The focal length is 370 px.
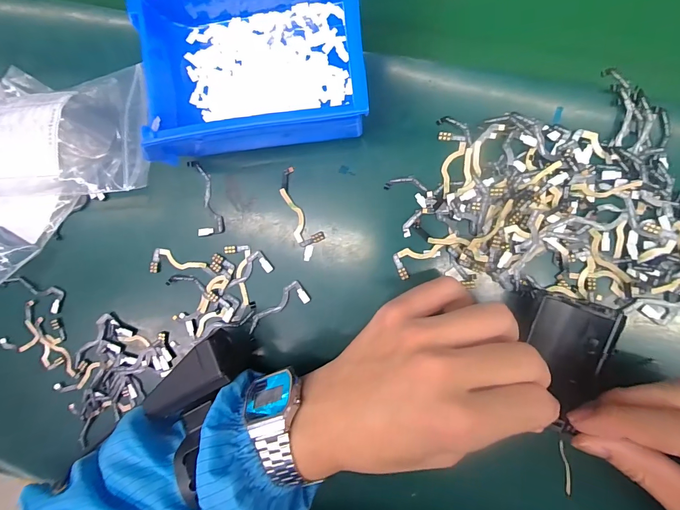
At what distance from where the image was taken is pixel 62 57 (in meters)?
0.27

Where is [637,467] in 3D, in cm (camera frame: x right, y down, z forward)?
(14.9, 10.7, 18.4)

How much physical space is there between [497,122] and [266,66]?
153 mm

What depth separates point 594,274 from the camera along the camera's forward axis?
0.738ft

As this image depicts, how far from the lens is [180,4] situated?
0.24 metres

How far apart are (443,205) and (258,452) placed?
7.10 inches

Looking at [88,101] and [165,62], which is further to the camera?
[88,101]

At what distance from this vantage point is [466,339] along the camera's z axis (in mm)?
174

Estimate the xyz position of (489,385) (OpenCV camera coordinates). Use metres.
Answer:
(0.065, 0.057, 0.159)

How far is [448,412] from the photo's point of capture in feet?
0.50

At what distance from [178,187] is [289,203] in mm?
82

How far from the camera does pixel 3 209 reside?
0.27 metres

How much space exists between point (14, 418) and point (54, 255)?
60.2cm

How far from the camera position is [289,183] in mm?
250

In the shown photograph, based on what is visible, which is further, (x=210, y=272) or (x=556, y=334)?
(x=210, y=272)

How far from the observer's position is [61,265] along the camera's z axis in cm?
27.9

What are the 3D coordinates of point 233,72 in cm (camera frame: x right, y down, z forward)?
(-7.2, -12.3, 24.7)

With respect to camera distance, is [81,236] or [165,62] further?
[81,236]

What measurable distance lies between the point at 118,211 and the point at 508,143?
27.6 cm

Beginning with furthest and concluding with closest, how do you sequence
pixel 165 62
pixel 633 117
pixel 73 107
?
pixel 73 107 → pixel 165 62 → pixel 633 117

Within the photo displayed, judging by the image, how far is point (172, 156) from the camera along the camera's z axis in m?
0.24

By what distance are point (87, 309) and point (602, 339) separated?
1.157ft

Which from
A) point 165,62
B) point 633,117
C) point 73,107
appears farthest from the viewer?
point 73,107
